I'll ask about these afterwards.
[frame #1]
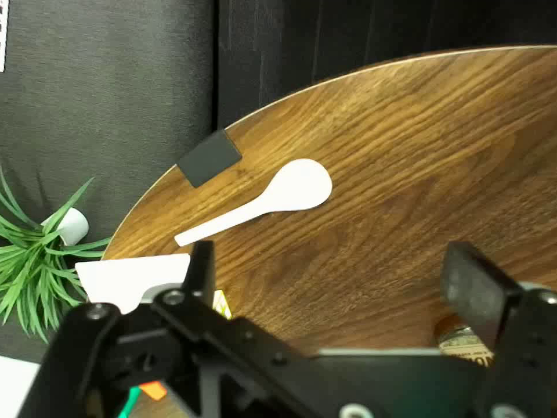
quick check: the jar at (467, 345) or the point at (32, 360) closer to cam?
the jar at (467, 345)
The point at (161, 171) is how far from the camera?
108.0 cm
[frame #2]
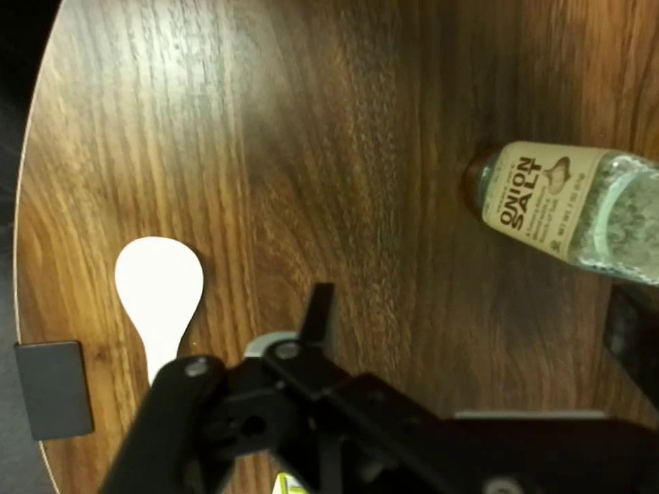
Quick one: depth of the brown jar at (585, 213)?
16.4 cm
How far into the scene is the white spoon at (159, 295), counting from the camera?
24.3 cm
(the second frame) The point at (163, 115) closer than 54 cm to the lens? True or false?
true
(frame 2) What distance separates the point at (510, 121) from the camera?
25.8 cm
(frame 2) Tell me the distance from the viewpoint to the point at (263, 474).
28.5 cm
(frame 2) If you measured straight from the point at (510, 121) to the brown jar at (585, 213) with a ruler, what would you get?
11.0 cm
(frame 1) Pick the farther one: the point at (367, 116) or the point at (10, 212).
the point at (10, 212)
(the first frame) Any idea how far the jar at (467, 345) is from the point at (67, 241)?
100.0 cm
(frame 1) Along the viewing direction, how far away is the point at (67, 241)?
105.1 cm
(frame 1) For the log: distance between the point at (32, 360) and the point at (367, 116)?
139.3 cm
